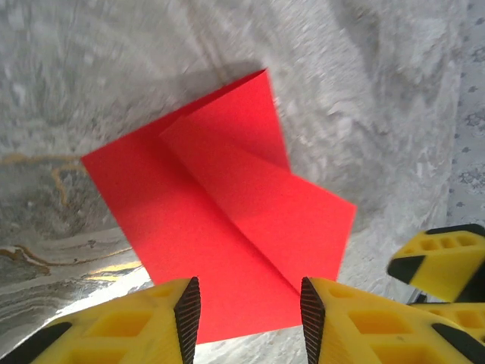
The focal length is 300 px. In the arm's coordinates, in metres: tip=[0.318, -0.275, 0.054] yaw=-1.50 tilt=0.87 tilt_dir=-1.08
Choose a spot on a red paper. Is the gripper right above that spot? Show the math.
Red paper: pixel (183, 234)
Where the gripper would land: (174, 259)
Gap right in the picture ≈ 0.005 m
Gap up in the picture ≈ 0.010 m
Picture right, in the arm's axes = (cos(yaw), sin(yaw)) = (cos(-1.50), sin(-1.50)) = (0.071, -0.997)
Picture up, in the arm's axes = (-sin(yaw), cos(yaw)) = (0.997, 0.071)
Move = gap right · picture right + gap up · picture up = 0.005 · (0.071, -0.997) + 0.010 · (0.997, 0.071) = (0.010, -0.004) m
Goal = tip + move = (0.318, -0.275) + (0.010, -0.004) = (0.328, -0.279) m
Distance to move = √(0.010² + (-0.004)²) = 0.011 m
Lined up (within 0.02 m)? 0.011 < 0.02, so yes
